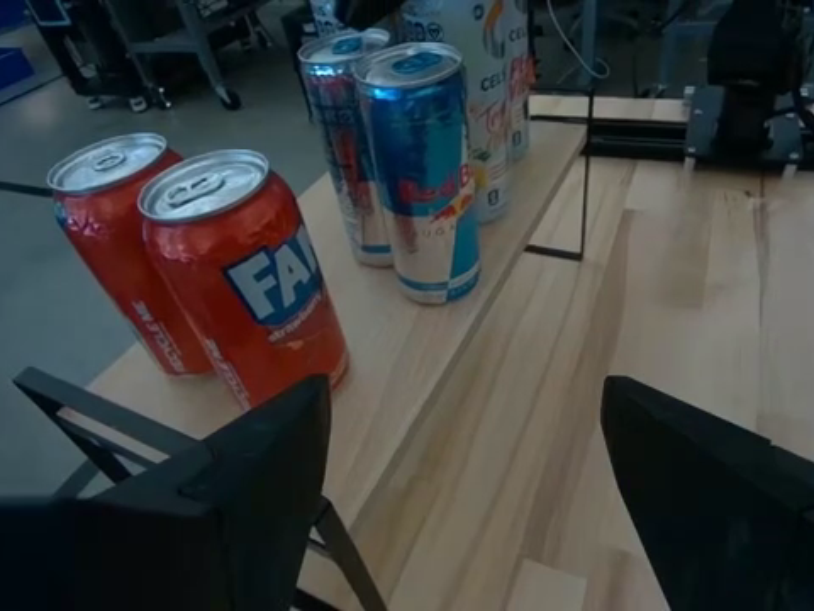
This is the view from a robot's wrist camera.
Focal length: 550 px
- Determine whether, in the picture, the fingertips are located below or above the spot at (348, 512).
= above
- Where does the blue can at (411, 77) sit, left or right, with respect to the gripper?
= left
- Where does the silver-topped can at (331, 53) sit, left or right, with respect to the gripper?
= left
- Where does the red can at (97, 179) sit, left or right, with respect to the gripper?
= left
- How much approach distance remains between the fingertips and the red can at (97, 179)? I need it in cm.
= 14.5
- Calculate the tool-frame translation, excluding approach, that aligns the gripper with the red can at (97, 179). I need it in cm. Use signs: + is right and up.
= -15.6, 2.9
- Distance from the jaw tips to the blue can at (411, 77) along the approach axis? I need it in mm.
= 169
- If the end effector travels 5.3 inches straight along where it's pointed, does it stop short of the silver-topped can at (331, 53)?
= yep
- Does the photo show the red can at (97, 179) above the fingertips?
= yep
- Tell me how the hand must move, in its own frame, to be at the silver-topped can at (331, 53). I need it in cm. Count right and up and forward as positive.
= -6.3, 8.5, 22.1
